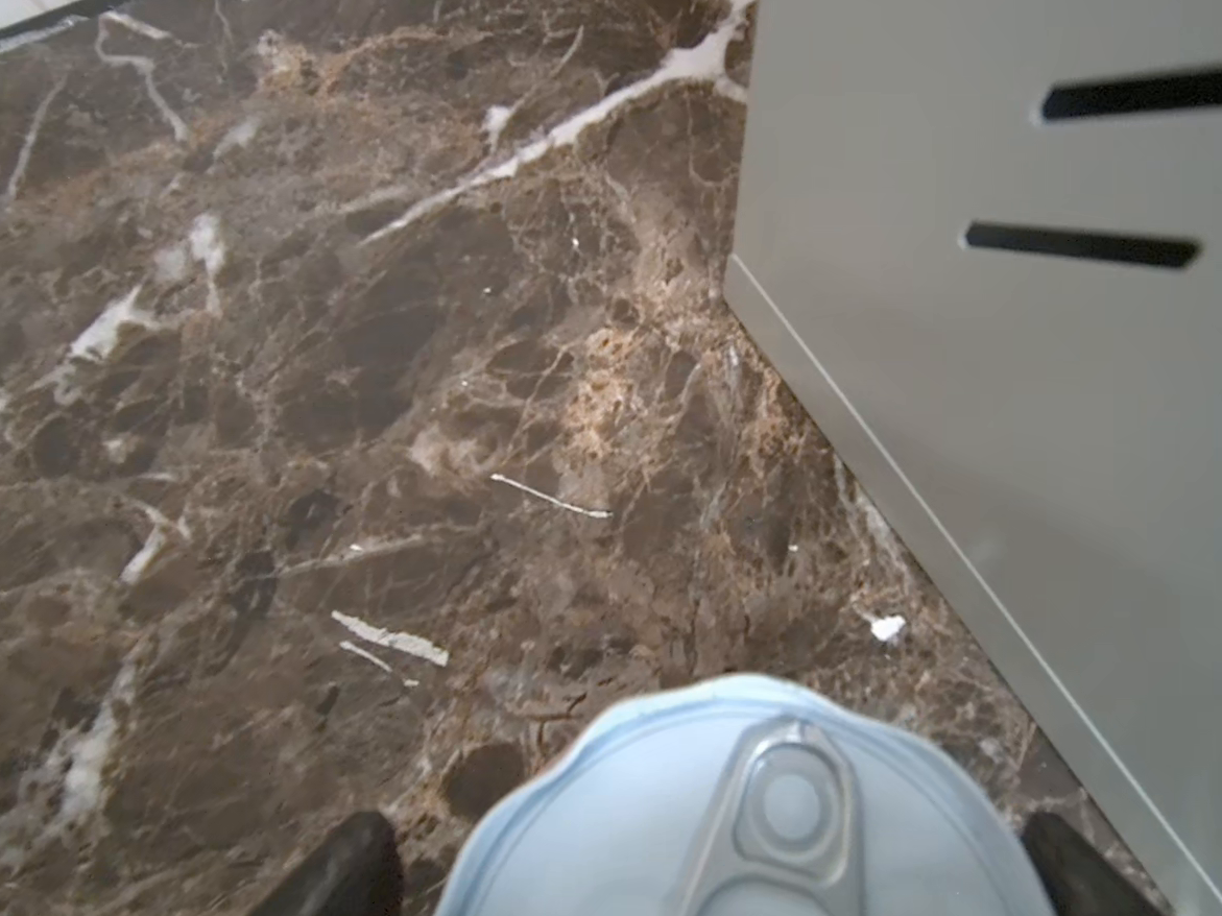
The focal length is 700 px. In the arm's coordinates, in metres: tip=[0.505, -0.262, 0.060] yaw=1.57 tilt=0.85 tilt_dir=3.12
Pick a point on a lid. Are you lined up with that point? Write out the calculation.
Lid: pixel (750, 893)
Spot straight below the gripper: (699, 857)
Offset right in the image ≈ 0.006 m
Offset up in the image ≈ -0.002 m
Image right, in the arm's axes = (cos(yaw), sin(yaw)) = (cos(1.57), sin(1.57)) = (0.001, 1.000)
Image up, in the arm's axes = (-sin(yaw), cos(yaw)) = (-1.000, 0.001)
Move = offset right * image right + offset up * image up = 0.006 * (0.001, 1.000) + (-0.002) * (-1.000, 0.001) = (0.002, 0.006) m
Target = tip + move = (0.505, -0.262) + (0.002, 0.006) = (0.507, -0.256) m
Distance to move = sqrt(0.002^2 + 0.006^2) = 0.006 m
Lined up (within 0.02 m)? 0.006 < 0.02, so yes
